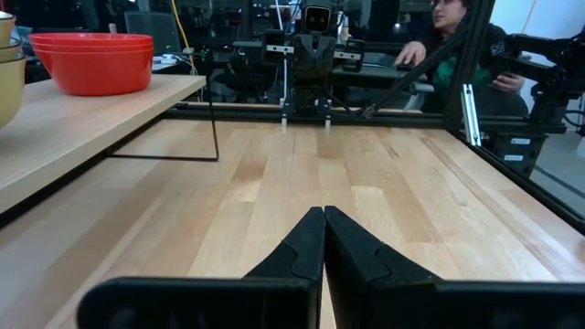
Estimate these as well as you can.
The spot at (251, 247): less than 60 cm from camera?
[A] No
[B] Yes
B
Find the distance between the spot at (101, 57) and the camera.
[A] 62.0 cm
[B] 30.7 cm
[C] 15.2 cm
B
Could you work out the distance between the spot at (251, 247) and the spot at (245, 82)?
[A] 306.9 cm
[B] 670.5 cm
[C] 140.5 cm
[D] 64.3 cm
A
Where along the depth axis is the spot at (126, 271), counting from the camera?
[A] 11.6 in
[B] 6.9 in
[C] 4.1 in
A
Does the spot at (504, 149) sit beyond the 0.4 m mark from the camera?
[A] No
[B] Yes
B
